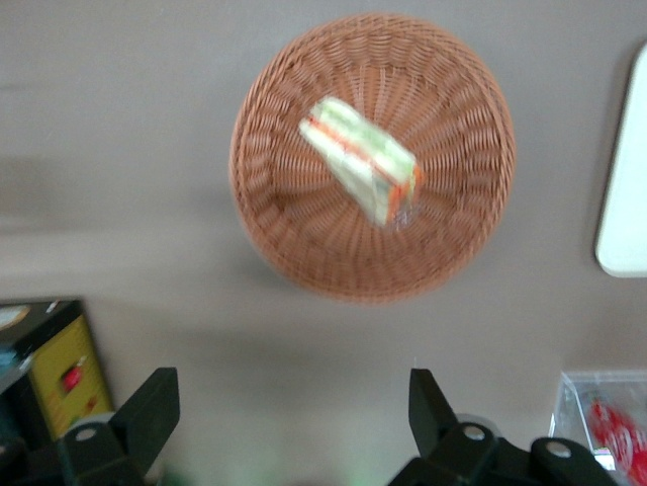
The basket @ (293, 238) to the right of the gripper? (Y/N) N
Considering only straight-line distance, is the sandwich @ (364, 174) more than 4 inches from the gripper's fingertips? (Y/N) Y
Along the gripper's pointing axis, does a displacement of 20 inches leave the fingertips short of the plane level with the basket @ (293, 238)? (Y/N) N
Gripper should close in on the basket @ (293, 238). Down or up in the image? Up
